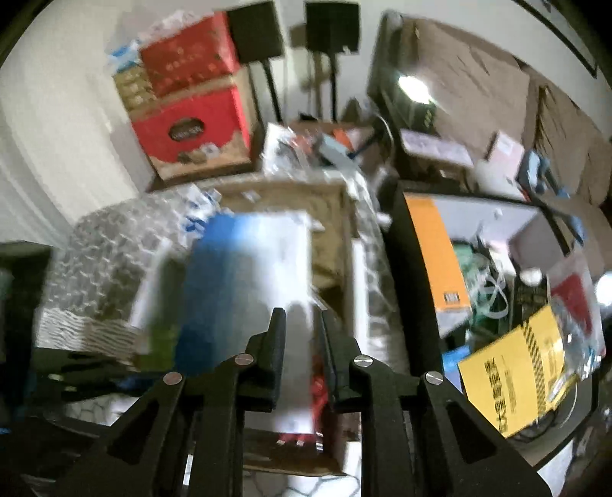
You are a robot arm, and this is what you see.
What is the depth value of the point at 364,311?
A: 7.3 cm B: 14.9 cm C: 30.2 cm

B

Estimate the distance between the camera and the point at 342,93.
A: 133.5 cm B: 85.7 cm C: 207.9 cm

B

Of the point at 121,365 and the point at 445,105, which has the smaller depth?
A: the point at 445,105 B: the point at 121,365

B

